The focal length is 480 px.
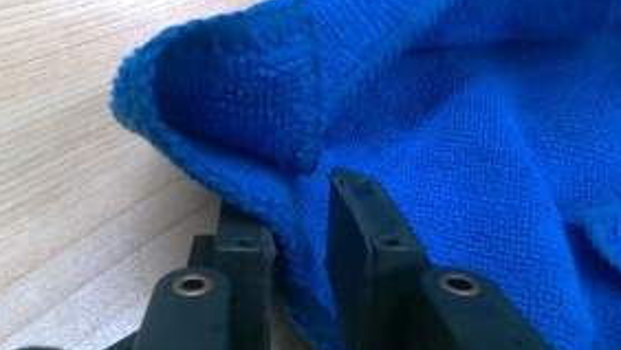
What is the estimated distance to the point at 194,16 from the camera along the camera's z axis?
15.8 cm

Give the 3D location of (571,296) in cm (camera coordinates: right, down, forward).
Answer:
(5.4, 2.5, 10.7)

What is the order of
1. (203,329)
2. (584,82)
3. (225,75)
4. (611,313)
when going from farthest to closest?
(584,82), (611,313), (225,75), (203,329)

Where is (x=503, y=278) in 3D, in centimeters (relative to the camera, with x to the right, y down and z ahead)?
(4.1, 2.2, 10.9)

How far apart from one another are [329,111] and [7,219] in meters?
0.082

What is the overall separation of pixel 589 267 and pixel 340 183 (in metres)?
0.069

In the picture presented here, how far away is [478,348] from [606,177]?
10.8cm

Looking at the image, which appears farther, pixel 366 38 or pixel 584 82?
pixel 584 82

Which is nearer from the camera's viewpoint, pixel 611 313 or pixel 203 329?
pixel 203 329

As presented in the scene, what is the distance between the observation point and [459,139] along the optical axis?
14.1cm

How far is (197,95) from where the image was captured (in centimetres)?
9.2

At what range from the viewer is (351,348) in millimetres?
82

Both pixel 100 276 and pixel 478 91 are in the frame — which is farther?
pixel 478 91

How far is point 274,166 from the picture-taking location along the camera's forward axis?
0.107m

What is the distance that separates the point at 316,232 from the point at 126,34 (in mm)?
92

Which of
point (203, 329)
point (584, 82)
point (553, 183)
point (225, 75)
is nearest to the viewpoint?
point (203, 329)

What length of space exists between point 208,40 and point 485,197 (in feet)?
0.259

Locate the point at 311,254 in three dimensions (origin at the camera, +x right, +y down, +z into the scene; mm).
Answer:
(0, 17, 103)

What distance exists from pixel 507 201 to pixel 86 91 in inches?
4.61

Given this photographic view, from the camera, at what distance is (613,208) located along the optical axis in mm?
133

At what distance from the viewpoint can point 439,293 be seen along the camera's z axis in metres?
0.070

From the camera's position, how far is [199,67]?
0.088m

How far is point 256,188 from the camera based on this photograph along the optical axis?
0.093 metres
